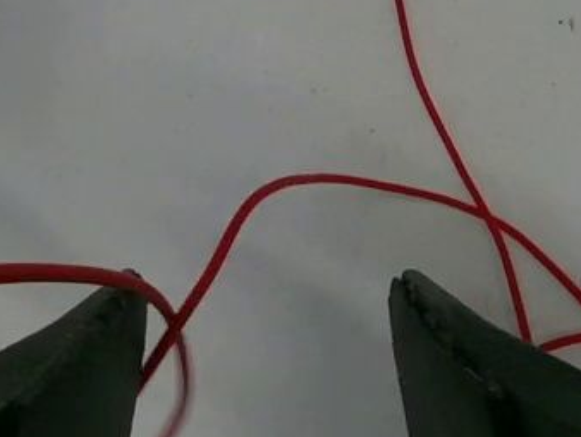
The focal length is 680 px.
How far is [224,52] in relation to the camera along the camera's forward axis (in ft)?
0.990

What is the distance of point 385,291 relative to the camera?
9.67 inches

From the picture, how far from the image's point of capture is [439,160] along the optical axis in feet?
0.803

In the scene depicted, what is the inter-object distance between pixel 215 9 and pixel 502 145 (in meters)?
0.149

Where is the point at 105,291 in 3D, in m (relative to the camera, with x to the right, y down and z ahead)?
(-0.035, 0.014, 0.130)

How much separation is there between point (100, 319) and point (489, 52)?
0.602 ft

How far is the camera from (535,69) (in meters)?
0.234

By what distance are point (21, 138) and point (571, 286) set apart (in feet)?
0.928

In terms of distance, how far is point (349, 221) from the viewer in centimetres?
25.8

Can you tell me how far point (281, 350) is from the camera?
26.2cm

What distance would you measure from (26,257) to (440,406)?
283mm

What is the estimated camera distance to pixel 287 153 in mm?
276

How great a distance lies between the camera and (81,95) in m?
0.343

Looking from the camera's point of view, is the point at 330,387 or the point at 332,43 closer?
the point at 330,387

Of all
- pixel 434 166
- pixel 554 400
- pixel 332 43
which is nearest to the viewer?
pixel 554 400

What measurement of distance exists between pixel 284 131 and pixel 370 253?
2.54 inches

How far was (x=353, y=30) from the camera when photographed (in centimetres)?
27.1

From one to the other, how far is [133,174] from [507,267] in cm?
17.5

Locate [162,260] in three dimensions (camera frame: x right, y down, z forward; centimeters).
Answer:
(-5.6, 1.9, 29.8)

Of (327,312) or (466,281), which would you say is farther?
(327,312)

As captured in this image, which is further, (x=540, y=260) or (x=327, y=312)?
(x=327, y=312)

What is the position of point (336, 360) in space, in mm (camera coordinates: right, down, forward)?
(17, 52, 250)

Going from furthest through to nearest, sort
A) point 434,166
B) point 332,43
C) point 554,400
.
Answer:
point 332,43 > point 434,166 > point 554,400
